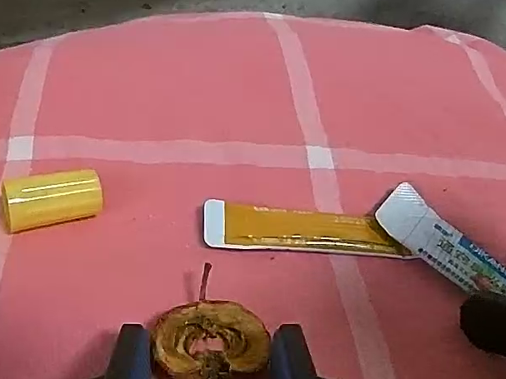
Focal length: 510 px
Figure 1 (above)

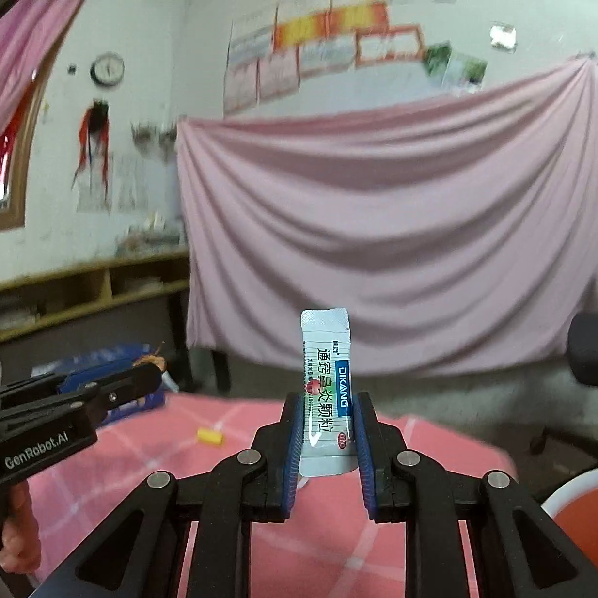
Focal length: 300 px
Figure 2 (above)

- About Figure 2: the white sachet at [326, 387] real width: 0.8 inches
